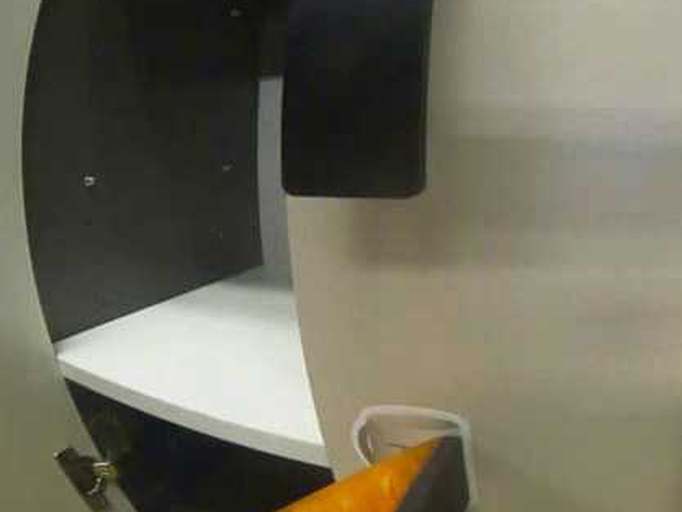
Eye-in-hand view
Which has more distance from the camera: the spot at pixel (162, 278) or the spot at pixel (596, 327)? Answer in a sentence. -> I'd go with the spot at pixel (162, 278).
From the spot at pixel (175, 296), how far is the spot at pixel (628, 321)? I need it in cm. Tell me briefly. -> Estimated: 37.3 cm.
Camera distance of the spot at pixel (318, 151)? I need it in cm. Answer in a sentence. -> It's about 12.1 cm away.
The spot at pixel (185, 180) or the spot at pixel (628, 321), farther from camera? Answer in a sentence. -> I'd go with the spot at pixel (185, 180).
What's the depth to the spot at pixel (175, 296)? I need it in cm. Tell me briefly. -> Close to 42.7 cm.
